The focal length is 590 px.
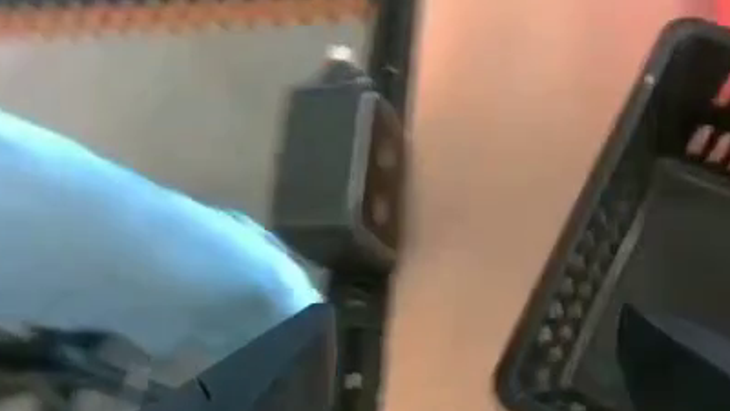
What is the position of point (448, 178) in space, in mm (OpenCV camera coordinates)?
(30, -10, 213)

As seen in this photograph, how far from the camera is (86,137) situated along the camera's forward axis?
0.850 ft

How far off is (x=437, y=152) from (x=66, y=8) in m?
0.185

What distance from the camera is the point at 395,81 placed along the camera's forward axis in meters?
0.230

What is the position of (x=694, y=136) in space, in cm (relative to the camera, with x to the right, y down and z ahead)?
(10.5, -2.2, 18.0)

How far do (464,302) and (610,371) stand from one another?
52 mm

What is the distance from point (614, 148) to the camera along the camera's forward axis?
0.157 meters

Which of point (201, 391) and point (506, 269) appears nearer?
point (201, 391)

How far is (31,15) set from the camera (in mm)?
290

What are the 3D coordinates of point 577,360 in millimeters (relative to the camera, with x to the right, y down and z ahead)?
(68, 49, 180)

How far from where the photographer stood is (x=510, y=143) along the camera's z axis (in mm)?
211

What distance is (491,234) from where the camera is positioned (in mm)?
201

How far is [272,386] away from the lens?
7.3cm

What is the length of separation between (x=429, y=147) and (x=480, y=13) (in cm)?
5.9

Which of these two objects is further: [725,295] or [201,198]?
[201,198]

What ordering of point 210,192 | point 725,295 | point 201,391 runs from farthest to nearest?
point 210,192 → point 725,295 → point 201,391

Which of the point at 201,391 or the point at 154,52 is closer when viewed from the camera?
the point at 201,391

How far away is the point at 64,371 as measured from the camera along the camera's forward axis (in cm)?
21.9

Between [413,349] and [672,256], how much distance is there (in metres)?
0.091

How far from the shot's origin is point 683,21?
0.507ft

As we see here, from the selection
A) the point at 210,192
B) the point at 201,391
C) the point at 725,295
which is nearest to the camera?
the point at 201,391

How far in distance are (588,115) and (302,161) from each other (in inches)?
4.03

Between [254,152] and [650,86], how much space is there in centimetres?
14.4
